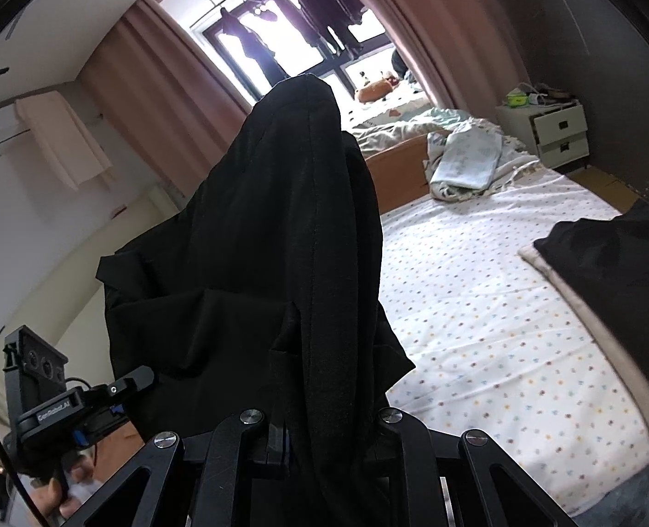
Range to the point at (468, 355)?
14.4 in.
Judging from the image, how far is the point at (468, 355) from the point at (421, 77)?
58.9 in.
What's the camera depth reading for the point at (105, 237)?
53.1 in.
